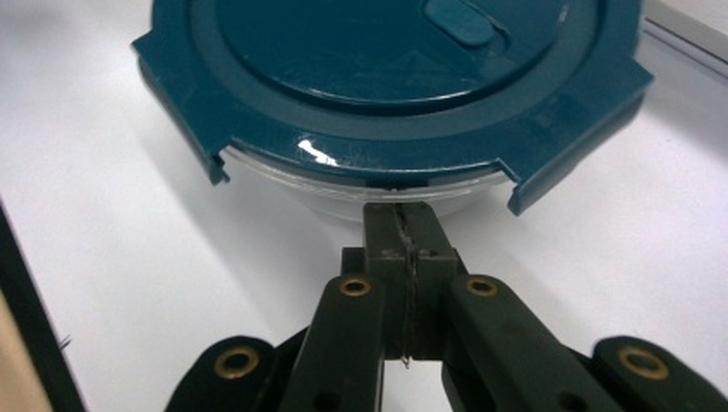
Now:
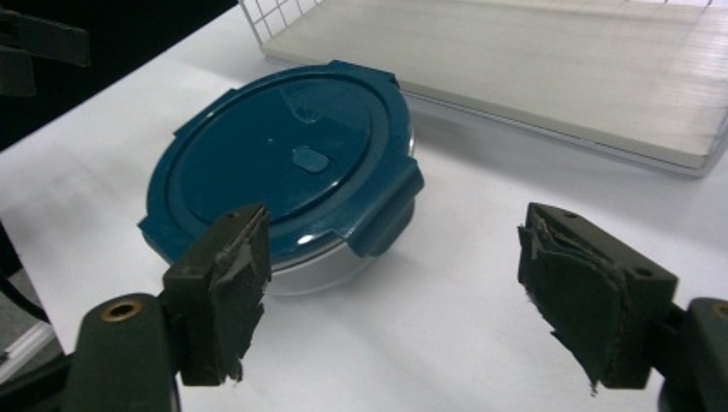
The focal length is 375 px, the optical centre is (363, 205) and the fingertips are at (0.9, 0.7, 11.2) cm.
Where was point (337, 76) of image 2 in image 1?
out of view
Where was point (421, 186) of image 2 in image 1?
[627, 121]
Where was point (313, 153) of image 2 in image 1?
[465, 9]
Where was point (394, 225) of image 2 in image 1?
[563, 173]
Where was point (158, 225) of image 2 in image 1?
[171, 55]
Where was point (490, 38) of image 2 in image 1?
out of view
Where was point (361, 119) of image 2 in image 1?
out of view
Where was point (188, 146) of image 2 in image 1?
out of view
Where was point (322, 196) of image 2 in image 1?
[476, 93]
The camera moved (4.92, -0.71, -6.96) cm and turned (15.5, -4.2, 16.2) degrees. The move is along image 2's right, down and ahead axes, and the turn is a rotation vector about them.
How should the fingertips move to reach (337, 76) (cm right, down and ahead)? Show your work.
In image 1: out of view, so can't triangulate
Depth ≈ 22.7 cm
Right of the camera = (x - centre x) × depth / focal length = (337 - 363) × 22.7 / 375 = -1.6 cm
Down from the camera = (y - centre y) × depth / focal length = (76 - 205) × 22.7 / 375 = -7.8 cm
Offset = (right, down, depth) - fingertips = (-1.6, -7.8, 22.7) - (0.9, 0.7, 11.2) = (-2.5, -8.5, 11.5) cm
Would the fingertips close on that exact spot? no
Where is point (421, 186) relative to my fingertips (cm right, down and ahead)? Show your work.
In image 1: (627, 121)
Lens distortion: small
Without the rotation = (627, 121) rotated by (-15.5, 4.2, -16.2) degrees = (635, 147)
Shift in x = 635 - 421 = 214 px
Pixels from centre = 635 - 363 = 272 px
Depth = (focal length × move right - pixels from centre × move ahead) / shift = (375 × 4.92 - 272 × (-6.96)) / 214 = (1845 - (-1893.12)) / 214 = 3738.12 / 214 = 17.5 cm
Right of the camera = (x - centre x) × depth / focal length = (421 - 363) × 17.5 / 375 = 2.7 cm
Down from the camera = (y - centre y) × depth / focal length = (186 - 205) × 17.5 / 375 = -0.9 cm
Offset = (right, down, depth) - fingertips = (2.7, -0.9, 17.5) - (0.9, 0.7, 11.2) = (1.8, -1.6, 6.3) cm
Would the fingertips close on that exact spot? no
